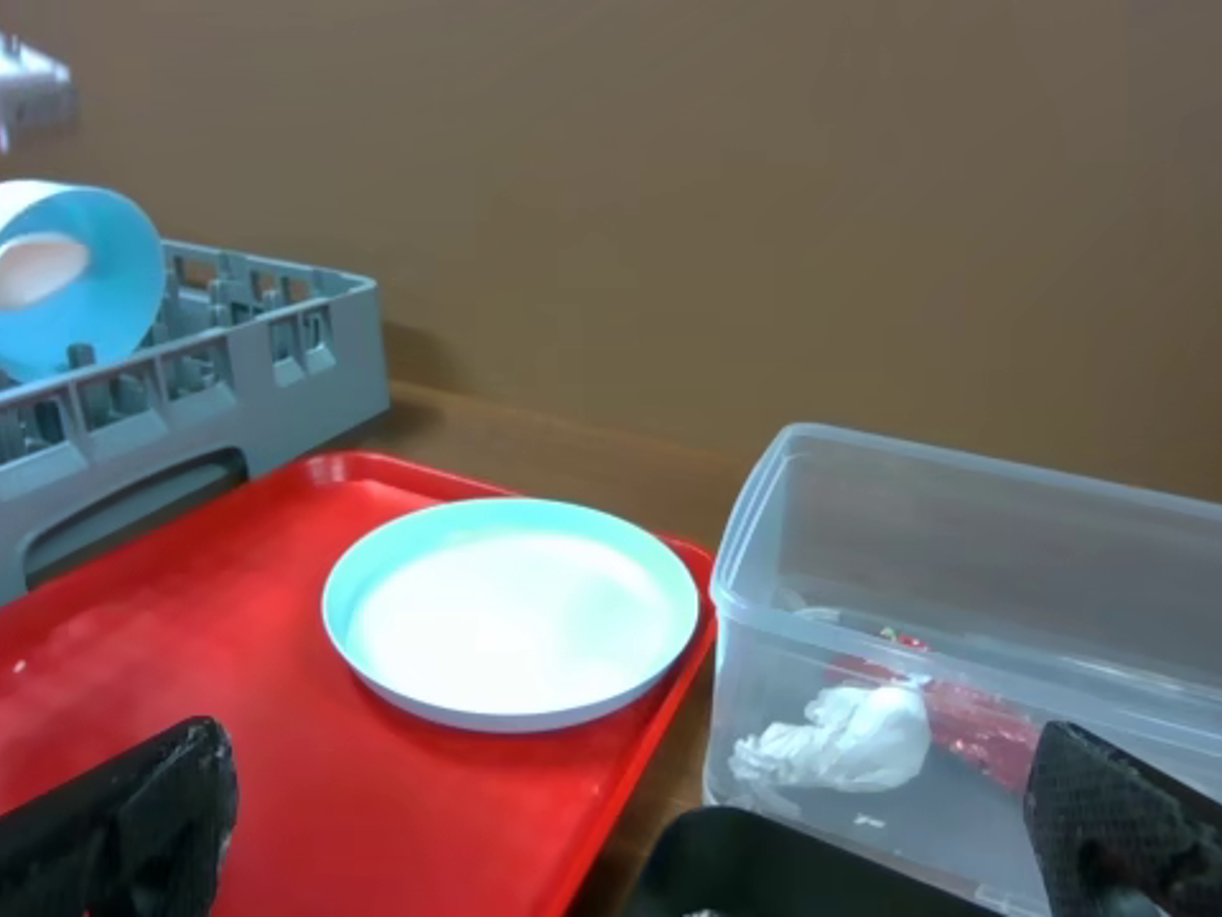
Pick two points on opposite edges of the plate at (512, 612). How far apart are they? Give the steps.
Real size ≈ 17.9 cm
Edges: (322, 615), (698, 615)
Size in the image = 698 - 322 = 376 px
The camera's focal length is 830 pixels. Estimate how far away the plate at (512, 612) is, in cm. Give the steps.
Distance = focal length × real size / size in the image = 830 × 17.9 / 376 = 39.5 cm
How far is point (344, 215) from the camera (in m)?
0.677
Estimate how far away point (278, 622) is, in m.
0.400
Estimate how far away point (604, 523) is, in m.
0.473
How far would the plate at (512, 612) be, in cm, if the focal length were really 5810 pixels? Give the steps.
Distance = focal length × real size / size in the image = 5810 × 17.9 / 376 = 276.6 cm
